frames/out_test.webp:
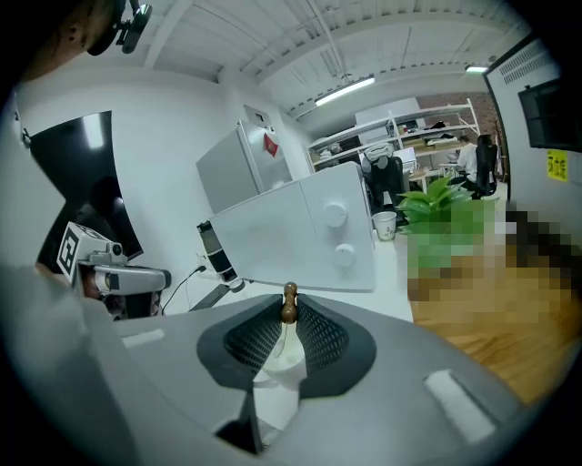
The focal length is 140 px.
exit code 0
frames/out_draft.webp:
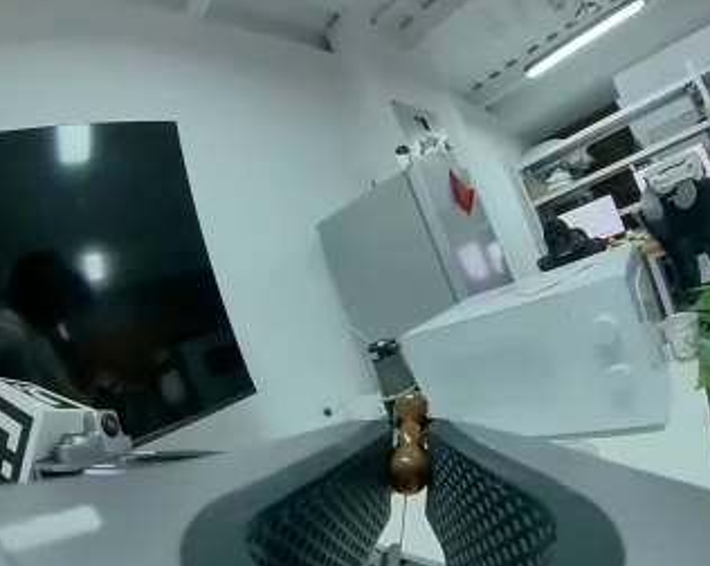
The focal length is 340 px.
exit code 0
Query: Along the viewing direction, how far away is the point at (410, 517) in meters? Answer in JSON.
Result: {"result_m": 0.49}
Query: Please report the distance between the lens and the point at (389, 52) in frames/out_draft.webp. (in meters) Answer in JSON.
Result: {"result_m": 2.03}
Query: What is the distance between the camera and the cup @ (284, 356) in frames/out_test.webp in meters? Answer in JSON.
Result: {"result_m": 0.19}
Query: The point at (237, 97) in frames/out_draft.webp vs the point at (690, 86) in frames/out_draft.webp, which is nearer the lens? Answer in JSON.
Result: {"result": "point at (237, 97) in frames/out_draft.webp"}
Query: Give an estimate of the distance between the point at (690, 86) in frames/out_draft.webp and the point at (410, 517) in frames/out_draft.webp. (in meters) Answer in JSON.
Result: {"result_m": 3.67}
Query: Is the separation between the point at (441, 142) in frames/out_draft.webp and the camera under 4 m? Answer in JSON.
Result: {"result": true}
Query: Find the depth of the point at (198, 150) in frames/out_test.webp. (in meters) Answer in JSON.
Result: {"result_m": 0.97}
